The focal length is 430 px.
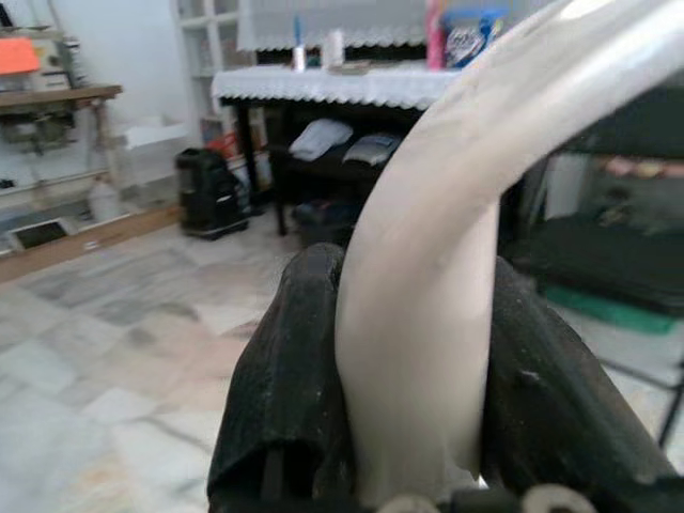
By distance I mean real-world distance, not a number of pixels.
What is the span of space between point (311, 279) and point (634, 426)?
0.056 meters

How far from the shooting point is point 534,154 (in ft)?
0.235

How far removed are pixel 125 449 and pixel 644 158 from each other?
4.518ft

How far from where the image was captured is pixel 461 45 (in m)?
1.323

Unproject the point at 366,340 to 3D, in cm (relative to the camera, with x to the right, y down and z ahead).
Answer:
(0.3, 1.2, 6.0)

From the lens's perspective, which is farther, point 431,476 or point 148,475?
point 148,475

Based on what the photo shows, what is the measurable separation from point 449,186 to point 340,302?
0.092ft

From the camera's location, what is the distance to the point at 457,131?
0.074 m

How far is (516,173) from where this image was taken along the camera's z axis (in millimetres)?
73

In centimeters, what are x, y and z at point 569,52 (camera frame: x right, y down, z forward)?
(3.6, -3.2, 6.8)

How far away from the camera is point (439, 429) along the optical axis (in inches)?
2.39

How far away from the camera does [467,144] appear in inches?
2.87

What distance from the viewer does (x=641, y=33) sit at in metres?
0.064

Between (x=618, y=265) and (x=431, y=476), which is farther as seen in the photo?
(x=618, y=265)

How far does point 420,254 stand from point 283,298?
0.077 feet

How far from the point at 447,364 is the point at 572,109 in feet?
0.149

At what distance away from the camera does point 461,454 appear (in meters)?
0.063

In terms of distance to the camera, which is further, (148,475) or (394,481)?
(148,475)

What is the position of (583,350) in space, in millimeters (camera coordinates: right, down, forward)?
(35, 14, 62)

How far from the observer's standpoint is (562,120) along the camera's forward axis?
0.227ft
